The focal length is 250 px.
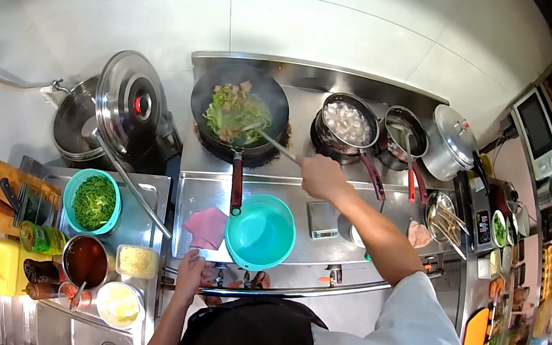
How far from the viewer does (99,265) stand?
54.4 cm

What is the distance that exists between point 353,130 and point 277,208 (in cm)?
41.1

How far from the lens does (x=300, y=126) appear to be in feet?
3.102

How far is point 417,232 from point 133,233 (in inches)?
44.06

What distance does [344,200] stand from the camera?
1.400 feet

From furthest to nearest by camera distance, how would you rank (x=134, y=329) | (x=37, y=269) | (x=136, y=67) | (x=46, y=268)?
1. (x=136, y=67)
2. (x=134, y=329)
3. (x=46, y=268)
4. (x=37, y=269)

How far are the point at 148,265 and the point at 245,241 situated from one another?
0.327 m

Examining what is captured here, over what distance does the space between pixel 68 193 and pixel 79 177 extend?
0.226 ft

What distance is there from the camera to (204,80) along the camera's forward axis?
77.7 cm

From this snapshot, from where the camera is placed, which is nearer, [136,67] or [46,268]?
[46,268]

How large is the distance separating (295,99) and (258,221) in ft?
1.685

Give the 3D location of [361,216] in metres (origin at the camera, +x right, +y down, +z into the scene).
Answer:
(0.154, 0.075, 0.415)

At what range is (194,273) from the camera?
523mm

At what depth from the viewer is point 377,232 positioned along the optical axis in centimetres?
40.8

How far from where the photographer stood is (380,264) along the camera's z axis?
41.4 cm

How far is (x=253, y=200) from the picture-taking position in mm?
827

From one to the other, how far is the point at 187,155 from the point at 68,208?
47.2cm

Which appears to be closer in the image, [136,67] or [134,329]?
[134,329]

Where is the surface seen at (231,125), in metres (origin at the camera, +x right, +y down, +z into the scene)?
(-0.152, -0.164, 0.836)

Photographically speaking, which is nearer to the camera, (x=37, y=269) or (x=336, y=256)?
(x=37, y=269)

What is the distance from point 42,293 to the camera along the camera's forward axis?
415 mm

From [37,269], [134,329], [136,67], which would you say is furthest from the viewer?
[136,67]

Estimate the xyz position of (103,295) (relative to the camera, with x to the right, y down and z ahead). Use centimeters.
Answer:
(-52.7, 39.6, 56.3)
